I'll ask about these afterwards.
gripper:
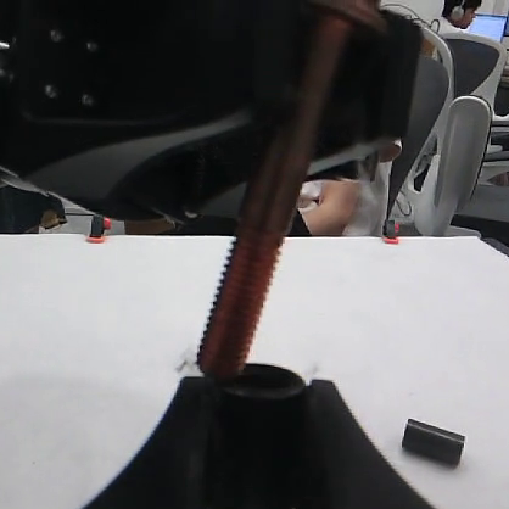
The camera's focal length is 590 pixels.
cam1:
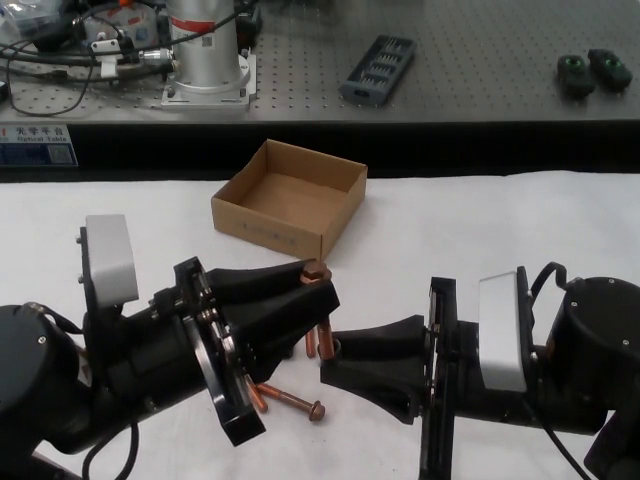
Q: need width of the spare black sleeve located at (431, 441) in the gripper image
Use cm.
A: 2.0 cm.
